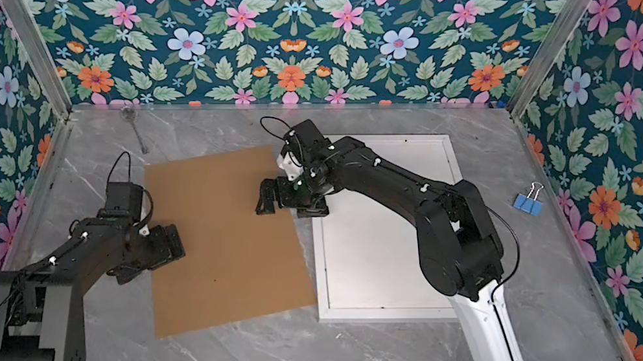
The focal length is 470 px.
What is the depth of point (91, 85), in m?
1.21
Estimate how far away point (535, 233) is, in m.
1.00
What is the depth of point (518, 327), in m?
0.88
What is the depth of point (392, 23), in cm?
107.5
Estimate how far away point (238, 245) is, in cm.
97.4
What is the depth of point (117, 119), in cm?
119.5
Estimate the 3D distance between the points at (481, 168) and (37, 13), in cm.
106.2
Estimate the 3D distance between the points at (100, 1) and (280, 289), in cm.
71.2
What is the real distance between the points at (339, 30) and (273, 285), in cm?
58.6
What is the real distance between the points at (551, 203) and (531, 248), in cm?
17.2
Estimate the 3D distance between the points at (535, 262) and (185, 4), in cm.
90.8
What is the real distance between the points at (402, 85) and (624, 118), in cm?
46.9
